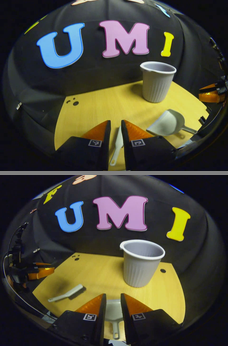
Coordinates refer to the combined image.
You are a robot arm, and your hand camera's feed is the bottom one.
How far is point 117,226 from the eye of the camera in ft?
1.493

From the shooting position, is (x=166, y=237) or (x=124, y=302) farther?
(x=166, y=237)

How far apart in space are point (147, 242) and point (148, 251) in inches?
2.51

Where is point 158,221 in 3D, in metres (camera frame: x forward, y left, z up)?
(0.352, -0.274, 0.273)

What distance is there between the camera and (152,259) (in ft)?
0.880

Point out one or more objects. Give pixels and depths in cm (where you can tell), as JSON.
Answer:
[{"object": "dustpan", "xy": [113, 315]}, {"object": "broom", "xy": [67, 293], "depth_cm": 31.7}, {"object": "ribbed white bin", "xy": [140, 262], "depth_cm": 30.0}]

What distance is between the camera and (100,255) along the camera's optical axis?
767 mm

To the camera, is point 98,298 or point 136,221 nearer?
point 98,298

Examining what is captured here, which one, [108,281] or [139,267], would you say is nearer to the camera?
[139,267]

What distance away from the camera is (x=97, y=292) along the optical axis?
0.399 meters

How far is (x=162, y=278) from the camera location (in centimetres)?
45.2

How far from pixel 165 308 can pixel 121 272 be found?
16.45 inches

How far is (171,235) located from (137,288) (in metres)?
0.462

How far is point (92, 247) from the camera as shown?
65.9cm

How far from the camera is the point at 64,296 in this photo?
30.4 centimetres

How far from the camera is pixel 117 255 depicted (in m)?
0.689

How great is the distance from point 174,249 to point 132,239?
0.356 m

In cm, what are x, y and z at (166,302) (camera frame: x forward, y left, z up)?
(29.1, -30.3, -26.6)
